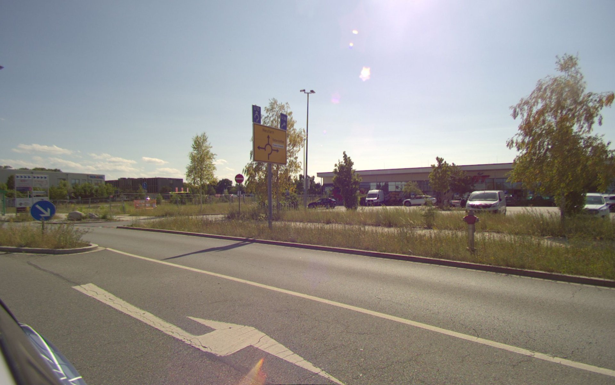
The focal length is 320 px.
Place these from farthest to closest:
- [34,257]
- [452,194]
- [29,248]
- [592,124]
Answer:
[452,194], [592,124], [29,248], [34,257]

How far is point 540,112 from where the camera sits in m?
11.9

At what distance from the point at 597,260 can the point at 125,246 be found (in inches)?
463

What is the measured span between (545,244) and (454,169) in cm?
4975

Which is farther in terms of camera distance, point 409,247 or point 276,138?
point 276,138

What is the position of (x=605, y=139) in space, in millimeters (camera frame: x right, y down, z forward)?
(10958, -1835, 11548)

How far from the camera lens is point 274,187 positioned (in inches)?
806

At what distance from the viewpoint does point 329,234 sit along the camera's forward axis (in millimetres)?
10114

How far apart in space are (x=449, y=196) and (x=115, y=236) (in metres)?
56.3

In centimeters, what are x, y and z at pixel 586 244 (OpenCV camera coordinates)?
(657, 120, 739)

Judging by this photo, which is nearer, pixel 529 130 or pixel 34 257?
pixel 34 257

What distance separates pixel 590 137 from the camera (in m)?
11.0

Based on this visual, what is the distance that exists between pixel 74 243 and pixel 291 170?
533 inches

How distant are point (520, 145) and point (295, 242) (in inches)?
391

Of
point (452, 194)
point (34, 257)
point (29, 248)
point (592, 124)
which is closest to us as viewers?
point (34, 257)

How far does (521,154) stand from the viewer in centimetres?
1302

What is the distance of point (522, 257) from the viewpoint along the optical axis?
639 cm

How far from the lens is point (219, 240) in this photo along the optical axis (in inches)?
450

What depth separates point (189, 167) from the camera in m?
27.1

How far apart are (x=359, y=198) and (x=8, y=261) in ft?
66.8

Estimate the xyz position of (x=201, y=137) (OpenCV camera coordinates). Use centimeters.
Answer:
(-858, -442, 2713)

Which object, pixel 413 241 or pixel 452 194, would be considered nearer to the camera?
pixel 413 241

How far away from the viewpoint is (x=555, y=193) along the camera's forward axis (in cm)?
1145
